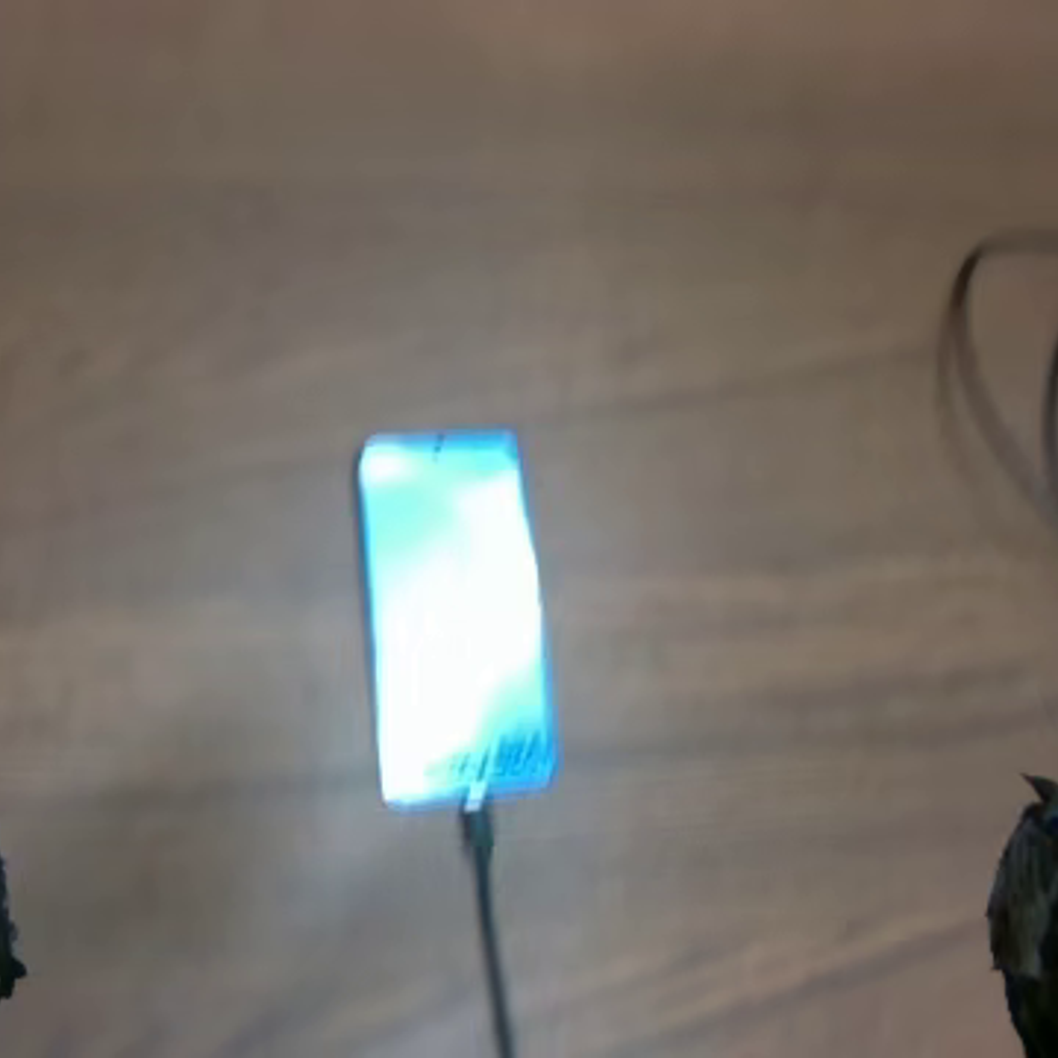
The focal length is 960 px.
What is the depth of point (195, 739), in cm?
39.5
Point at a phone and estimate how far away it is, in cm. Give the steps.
Position in the image: (454, 586)
Edges: (443, 434), (471, 803)
Apparent span = √((471 - 443)² + (803 - 434)²) = 370 px
Real span ≈ 16.4 cm
Depth = focal length · real span / apparent span = 960 · 16.4 / 370 = 42.6 cm
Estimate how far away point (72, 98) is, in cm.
46.0
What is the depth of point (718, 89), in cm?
53.4
